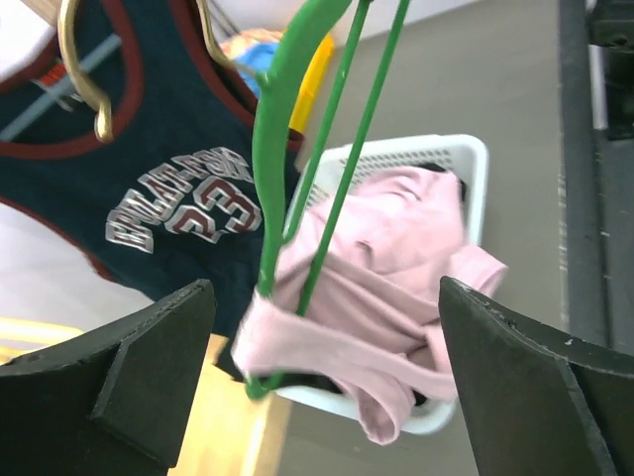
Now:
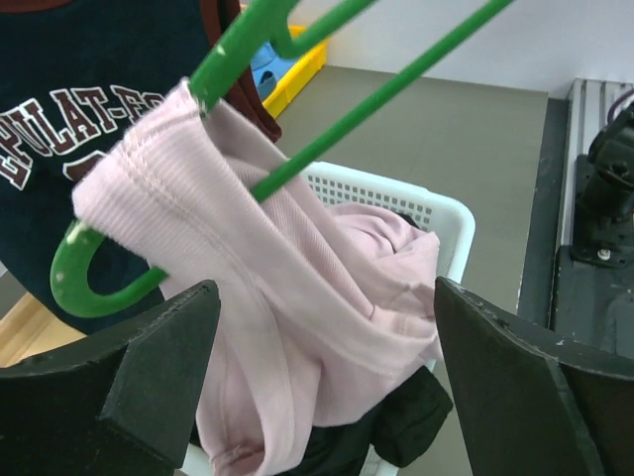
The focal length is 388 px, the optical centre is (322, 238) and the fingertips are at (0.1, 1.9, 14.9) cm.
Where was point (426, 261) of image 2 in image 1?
[446, 199]
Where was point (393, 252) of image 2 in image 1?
[417, 200]
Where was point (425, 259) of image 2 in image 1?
[445, 197]
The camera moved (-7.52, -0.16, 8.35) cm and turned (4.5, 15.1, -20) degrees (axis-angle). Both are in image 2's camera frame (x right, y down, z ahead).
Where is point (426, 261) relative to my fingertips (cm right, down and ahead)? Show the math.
Same point in image 1: (446, 199)
Lens distortion: small
Corrected for the turn = (446, 199) rotated by (-4.5, -15.1, 20) degrees = (342, 256)
Disparity in x = 342 - 426 = -84 px
Pixels from centre = 342 - 322 = 20 px
Depth = (focal length * move right - pixels from centre * move ahead) / disparity = (388 * (-7.52) - 20 * 8.35) / (-84) = (-2917.76 - 167) / (-84) = -3084.76 / (-84) = 36.7 cm
Right of the camera = (x - centre x) * depth / focal length = (426 - 322) * 36.7 / 388 = 9.8 cm
Down from the camera = (y - centre y) * depth / focal length = (261 - 238) * 36.7 / 388 = 2.2 cm
From the fingertips = (right, down, depth) - fingertips = (9.8, 2.2, 36.7) - (0.1, 1.9, 14.9) = (9.7, 0.3, 21.8) cm
Is that point where the fingertips would close? no
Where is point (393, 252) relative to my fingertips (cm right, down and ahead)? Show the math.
Same point in image 1: (417, 200)
Lens distortion: small
Corrected for the turn = (417, 200) rotated by (-4.5, -15.1, 20) degrees = (317, 247)
Disparity in x = 317 - 393 = -76 px
Pixels from centre = 317 - 322 = -5 px
Depth = (focal length * move right - pixels from centre * move ahead) / disparity = (388 * (-7.52) - (-5) * 8.35) / (-76) = (-2917.76 - (-41.75)) / (-76) = -2876.01 / (-76) = 37.8 cm
Right of the camera = (x - centre x) * depth / focal length = (393 - 322) * 37.8 / 388 = 6.9 cm
Down from the camera = (y - centre y) * depth / focal length = (252 - 238) * 37.8 / 388 = 1.4 cm
From the fingertips = (right, down, depth) - fingertips = (6.9, 1.4, 37.8) - (0.1, 1.9, 14.9) = (6.8, -0.5, 22.9) cm
Is that point where the fingertips would close? no
